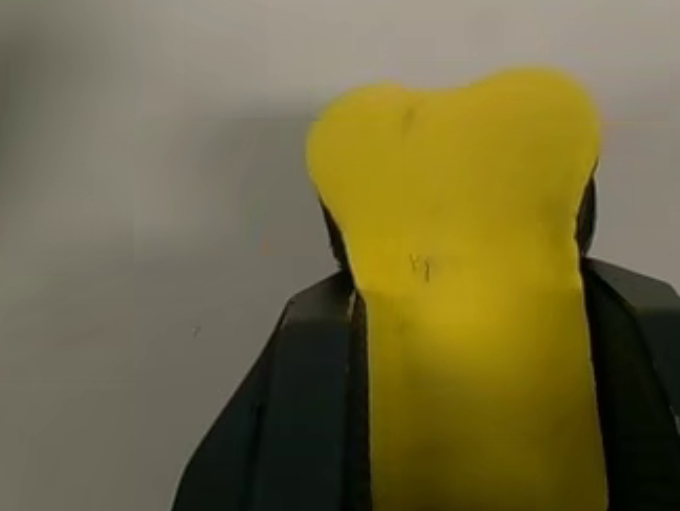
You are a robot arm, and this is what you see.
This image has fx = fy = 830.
Does the gap between the lens and the spot at (473,348) exceed 40 mm? Return a boolean.
True

What distance is there between the spot at (473,348) and point (348,118) in millimetres? Leave out the unit.
31

What's the length of the vector from point (300,300) to point (329,384) in millimetres? Leave out the unit.
19

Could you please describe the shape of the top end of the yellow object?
It flares out into two rounded lobes with a shallow dip between them.

Distance of point (402,428) relative to point (122,210) in millimetres? Leave out the unit.
74

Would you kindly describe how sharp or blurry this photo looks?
Rather soft and slightly blurry

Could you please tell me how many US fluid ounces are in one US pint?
There are 16 US fluid ounces in one US pint.

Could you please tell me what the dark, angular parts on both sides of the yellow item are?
The gripper's fingers

